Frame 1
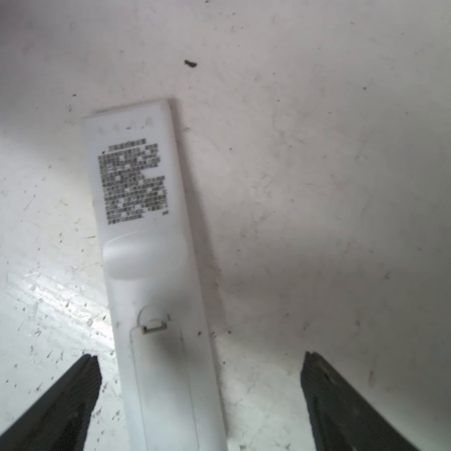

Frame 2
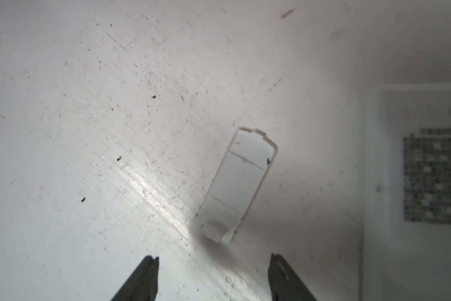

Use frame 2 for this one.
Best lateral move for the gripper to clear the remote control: left.
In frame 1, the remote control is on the left.
